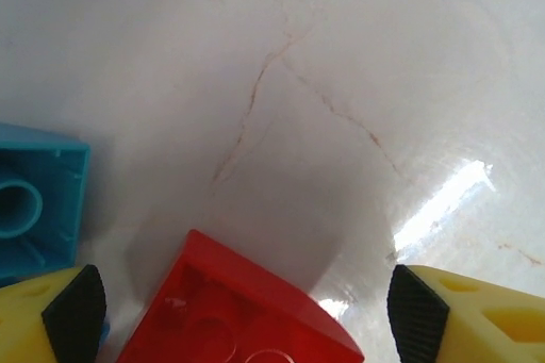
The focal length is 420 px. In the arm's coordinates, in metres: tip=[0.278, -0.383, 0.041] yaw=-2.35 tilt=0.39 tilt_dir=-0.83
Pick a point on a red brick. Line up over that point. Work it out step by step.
Red brick: pixel (237, 324)
Spot straight below the gripper: (245, 287)
Error right in the image: about -0.002 m
Error up in the image: about -0.008 m
Image right, in the arm's axes = (cos(yaw), sin(yaw)) = (cos(-2.35), sin(-2.35)) = (-0.703, -0.711)
Image up, in the arm's axes = (-sin(yaw), cos(yaw)) = (0.711, -0.703)
Move = error right * image right + error up * image up = -0.002 * (-0.703, -0.711) + (-0.008) * (0.711, -0.703) = (-0.004, 0.007) m
Target = tip + move = (0.278, -0.383) + (-0.004, 0.007) = (0.274, -0.376) m
Length of the move = sqrt((-0.004)^2 + 0.007^2) = 0.008 m
Lined up already (within 0.02 m)? 0.008 < 0.02, so yes
